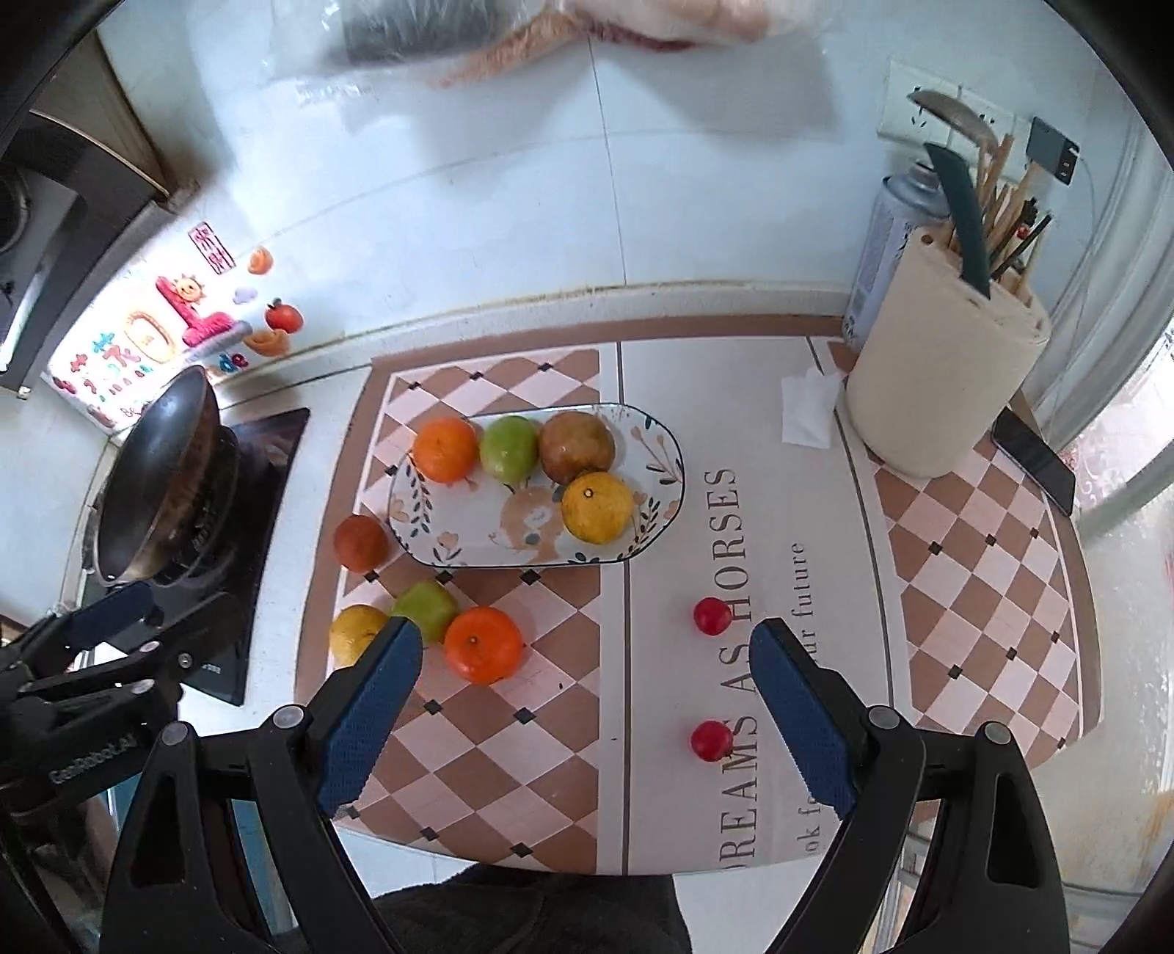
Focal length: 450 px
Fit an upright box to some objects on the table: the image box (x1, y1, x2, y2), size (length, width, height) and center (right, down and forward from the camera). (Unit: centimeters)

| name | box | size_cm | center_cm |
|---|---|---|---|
| white tissue | [781, 367, 843, 449] | [7.4, 6.2, 3.5] | [22.2, -6.9, 40.6] |

